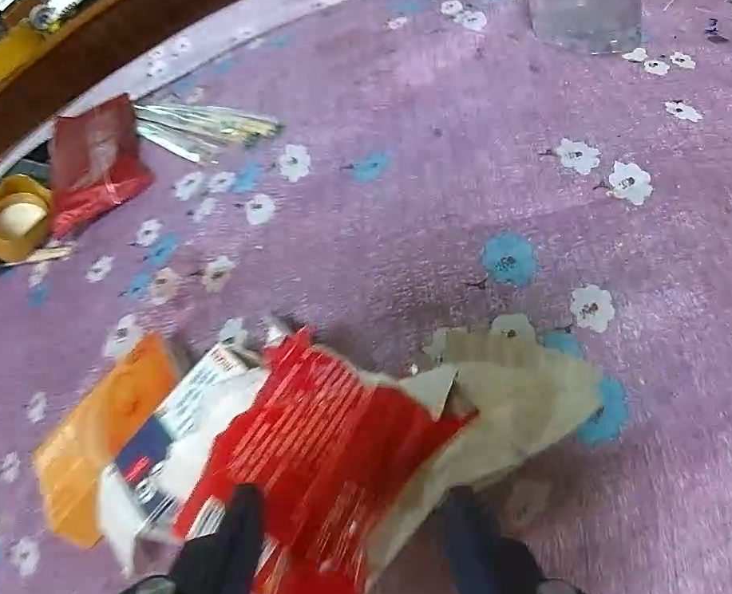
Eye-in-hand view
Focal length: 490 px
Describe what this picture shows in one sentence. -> Two dark gripper fingers reach toward a pile of torn, flattened packaging on a purple cloth printed with white and blue flowers, with a few other items near the edges.
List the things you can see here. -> A flowered cloth, a pile of torn red, orange, white and tan packaging, a red packet, some shiny clear wrappers, a round yellowish object and a clear item at the top edge.
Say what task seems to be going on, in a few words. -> Picking up scrap packaging
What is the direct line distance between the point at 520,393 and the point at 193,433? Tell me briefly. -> ~0.114 m
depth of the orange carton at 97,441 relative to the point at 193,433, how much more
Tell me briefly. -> Approximately 0.027 m.
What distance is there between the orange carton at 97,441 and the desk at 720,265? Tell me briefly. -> Just about 0.290 m.
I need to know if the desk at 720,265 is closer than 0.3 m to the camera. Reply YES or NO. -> YES
